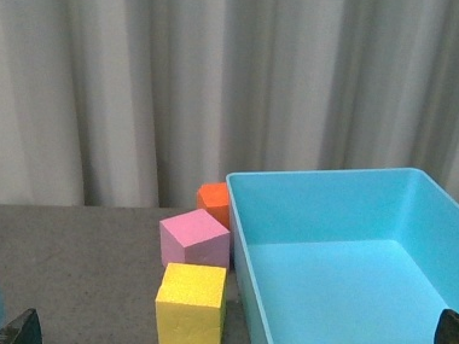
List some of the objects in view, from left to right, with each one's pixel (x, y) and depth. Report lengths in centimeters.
pink cube: [196, 237]; 52.1 cm
orange cube: [214, 198]; 60.7 cm

